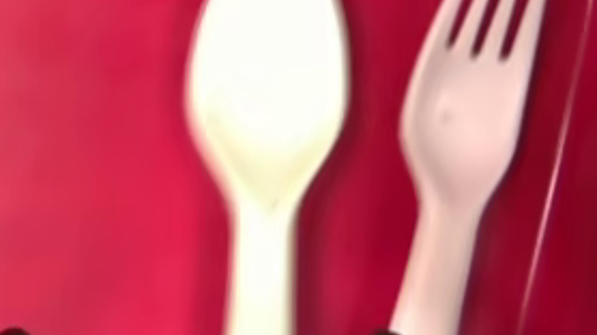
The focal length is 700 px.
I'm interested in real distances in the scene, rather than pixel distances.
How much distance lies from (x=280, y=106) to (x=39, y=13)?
0.192ft

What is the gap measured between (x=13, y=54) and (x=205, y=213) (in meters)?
0.06

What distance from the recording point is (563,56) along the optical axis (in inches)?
6.41

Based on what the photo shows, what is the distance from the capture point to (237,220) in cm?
14.7

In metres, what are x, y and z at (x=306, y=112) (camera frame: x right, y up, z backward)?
(0.001, 0.012, -0.148)

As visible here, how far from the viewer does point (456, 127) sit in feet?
0.51

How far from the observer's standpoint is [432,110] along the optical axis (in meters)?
0.15

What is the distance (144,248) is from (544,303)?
87mm

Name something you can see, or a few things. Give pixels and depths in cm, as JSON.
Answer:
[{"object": "white spoon", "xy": [267, 132], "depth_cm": 14.7}, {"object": "white fork", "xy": [462, 132], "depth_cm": 15.4}]

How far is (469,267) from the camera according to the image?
155 millimetres

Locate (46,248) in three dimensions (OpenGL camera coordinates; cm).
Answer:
(-5.6, -1.8, -15.1)

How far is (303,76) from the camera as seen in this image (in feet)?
0.48

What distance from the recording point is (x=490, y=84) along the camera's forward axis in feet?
0.51

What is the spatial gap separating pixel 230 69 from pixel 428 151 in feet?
0.15

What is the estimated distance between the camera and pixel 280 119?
14.7 cm
